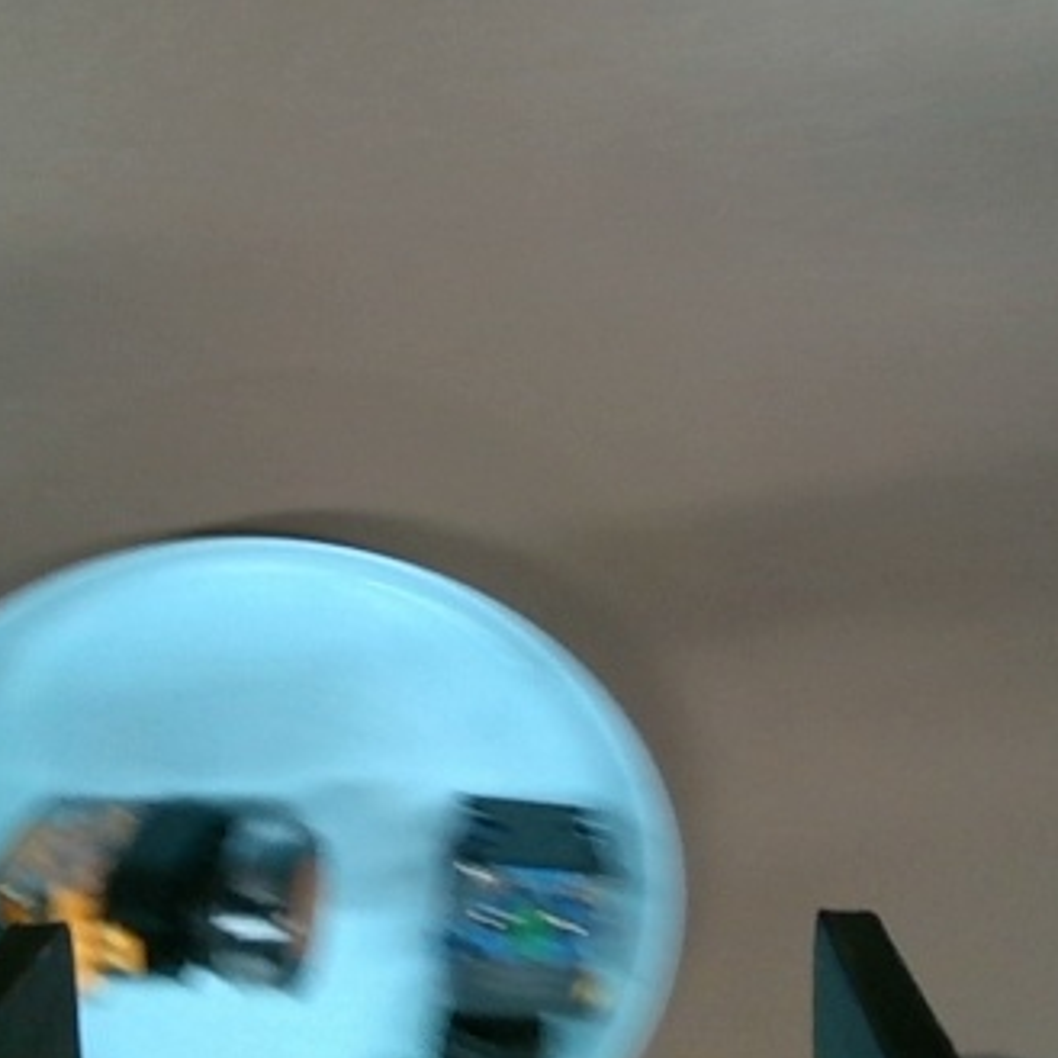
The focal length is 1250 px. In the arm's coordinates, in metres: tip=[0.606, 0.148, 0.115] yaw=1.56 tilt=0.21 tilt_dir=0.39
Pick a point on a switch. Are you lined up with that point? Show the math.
Switch: at (155, 882)
Going straight down, the gripper lands at: (438, 605)
Offset right in the picture ~ -0.060 m
Offset up in the picture ~ -0.046 m
Picture right, in the arm's axes = (cos(yaw), sin(yaw)) = (cos(1.56), sin(1.56)) = (0.011, 1.000)
Picture up, in the arm's axes = (-sin(yaw), cos(yaw)) = (-1.000, 0.011)
Move = offset right * picture right + offset up * picture up = -0.060 * (0.011, 1.000) + (-0.046) * (-1.000, 0.011) = (0.045, -0.061) m
Target = tip + move = (0.606, 0.148) + (0.045, -0.061) = (0.651, 0.087) m
Distance to move = sqrt(0.045**2 + (-0.061)**2) = 0.076 m
Lined up (within 0.02 m)? 0.076 >= 0.02, so no
